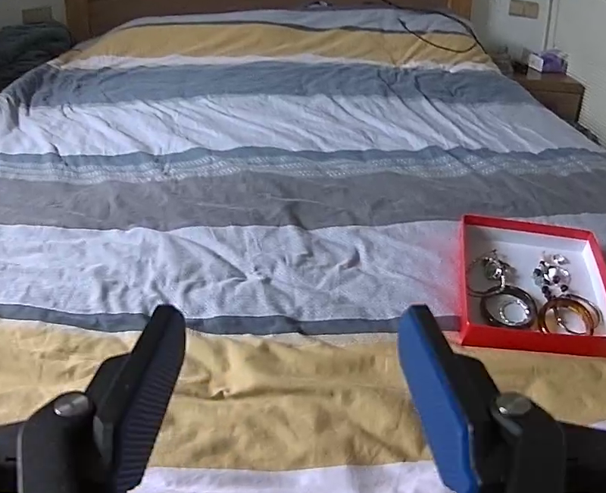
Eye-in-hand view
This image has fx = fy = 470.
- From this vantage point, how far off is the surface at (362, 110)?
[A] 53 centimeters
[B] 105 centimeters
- B
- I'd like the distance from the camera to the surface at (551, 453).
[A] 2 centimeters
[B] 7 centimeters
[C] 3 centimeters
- B
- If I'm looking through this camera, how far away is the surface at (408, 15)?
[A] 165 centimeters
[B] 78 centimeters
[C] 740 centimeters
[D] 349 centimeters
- A
